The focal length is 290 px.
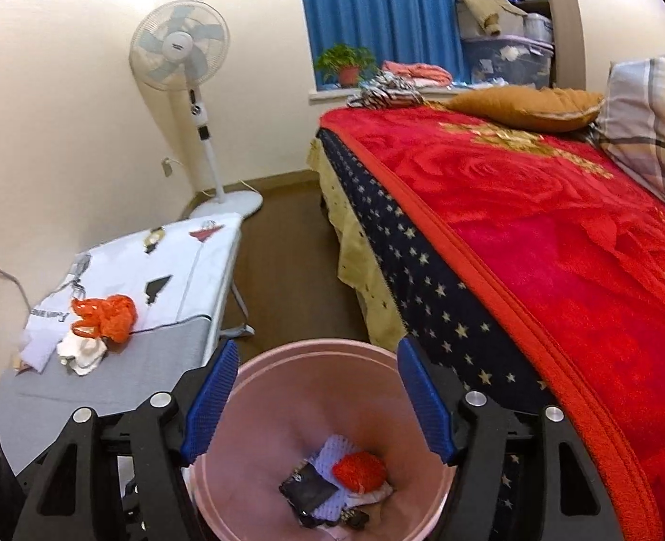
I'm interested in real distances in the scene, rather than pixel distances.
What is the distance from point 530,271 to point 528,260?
0.041 ft

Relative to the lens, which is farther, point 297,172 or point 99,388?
point 297,172

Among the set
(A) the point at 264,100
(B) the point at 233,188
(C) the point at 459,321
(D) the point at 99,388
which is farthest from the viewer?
(B) the point at 233,188

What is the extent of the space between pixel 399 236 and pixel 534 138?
1.645 feet

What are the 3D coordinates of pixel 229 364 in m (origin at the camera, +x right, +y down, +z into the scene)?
(-0.039, 0.036, 0.102)

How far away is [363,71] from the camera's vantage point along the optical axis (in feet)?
5.088

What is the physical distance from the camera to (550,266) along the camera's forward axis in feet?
0.580

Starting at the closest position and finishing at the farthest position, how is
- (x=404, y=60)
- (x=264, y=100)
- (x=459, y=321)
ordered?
(x=459, y=321) < (x=264, y=100) < (x=404, y=60)

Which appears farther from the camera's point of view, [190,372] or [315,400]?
[315,400]

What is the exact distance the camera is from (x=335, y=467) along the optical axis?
0.368 metres

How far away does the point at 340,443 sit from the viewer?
1.298 ft

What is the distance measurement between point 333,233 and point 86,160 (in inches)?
38.50

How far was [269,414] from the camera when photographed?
0.328 m

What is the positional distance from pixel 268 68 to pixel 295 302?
1182mm

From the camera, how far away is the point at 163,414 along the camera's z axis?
0.064 m

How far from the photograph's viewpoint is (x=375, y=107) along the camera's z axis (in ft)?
2.690

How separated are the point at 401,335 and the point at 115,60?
1.320m

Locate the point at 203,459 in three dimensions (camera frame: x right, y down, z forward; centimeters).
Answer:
(-12.2, 18.3, 21.9)

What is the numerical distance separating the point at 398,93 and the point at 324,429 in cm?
91.1

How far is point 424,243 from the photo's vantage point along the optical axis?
26.0cm

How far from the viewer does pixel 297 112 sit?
1391 millimetres

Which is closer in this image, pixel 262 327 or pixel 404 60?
pixel 262 327

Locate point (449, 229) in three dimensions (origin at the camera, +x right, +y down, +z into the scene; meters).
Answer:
(0.104, -0.036, 0.245)
